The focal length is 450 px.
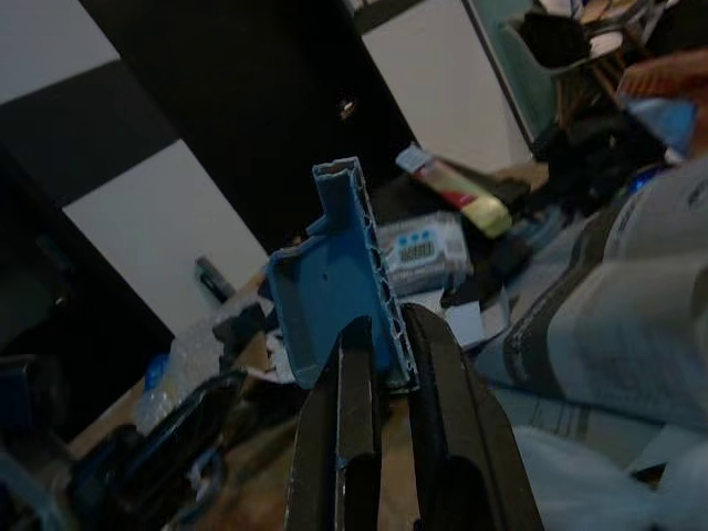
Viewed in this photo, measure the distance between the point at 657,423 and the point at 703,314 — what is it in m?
0.048

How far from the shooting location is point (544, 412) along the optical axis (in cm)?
20.7

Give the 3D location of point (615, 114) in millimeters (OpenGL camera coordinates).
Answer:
(184, 100, -314)

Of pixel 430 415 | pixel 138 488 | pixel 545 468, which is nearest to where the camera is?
pixel 430 415

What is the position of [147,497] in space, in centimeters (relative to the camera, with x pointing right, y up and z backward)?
(-11.0, -12.9, -24.2)

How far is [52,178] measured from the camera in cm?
92.7

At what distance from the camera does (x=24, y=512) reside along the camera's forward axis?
228 mm

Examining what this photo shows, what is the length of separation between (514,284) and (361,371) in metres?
0.228

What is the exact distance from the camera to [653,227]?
0.187 metres

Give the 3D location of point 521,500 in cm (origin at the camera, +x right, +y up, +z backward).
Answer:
(2.4, -3.4, -6.3)

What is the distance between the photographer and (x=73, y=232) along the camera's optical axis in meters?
0.956

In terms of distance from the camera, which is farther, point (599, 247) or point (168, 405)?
point (168, 405)

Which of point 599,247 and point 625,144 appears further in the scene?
point 625,144

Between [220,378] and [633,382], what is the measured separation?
21.3cm

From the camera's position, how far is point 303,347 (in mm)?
139

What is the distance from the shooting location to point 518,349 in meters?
0.218

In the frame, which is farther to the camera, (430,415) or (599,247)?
(599,247)

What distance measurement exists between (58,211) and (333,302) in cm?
101.6

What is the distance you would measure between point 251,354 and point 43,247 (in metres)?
0.863

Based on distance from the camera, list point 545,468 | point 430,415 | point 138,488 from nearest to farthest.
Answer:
point 430,415
point 545,468
point 138,488

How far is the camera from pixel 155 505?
0.246m

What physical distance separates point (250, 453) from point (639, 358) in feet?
0.932

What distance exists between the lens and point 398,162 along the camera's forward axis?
1.441 feet
